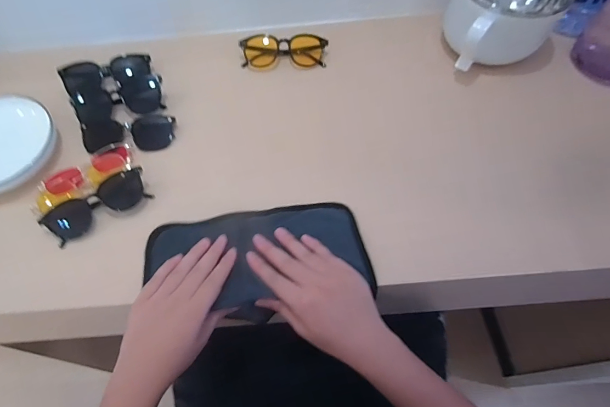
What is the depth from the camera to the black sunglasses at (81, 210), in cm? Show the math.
Edge pixels: (40, 225), (141, 168)
Physical size parallel to the image plane ≈ 15.3 cm
Apparent size = √((141 - 40)² + (225 - 168)²) = 116 px
Focal length ≈ 350 px
Depth = focal length · physical size / apparent size = 350 · 15.3 / 116 = 46.2 cm
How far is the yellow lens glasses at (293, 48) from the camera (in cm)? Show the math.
Edge pixels: (239, 46), (328, 45)
Physical size parallel to the image plane ≈ 14.6 cm
Apparent size = √((328 - 239)² + (46 - 45)²) = 89 px
Depth = focal length · physical size / apparent size = 350 · 14.6 / 89 = 57.4 cm
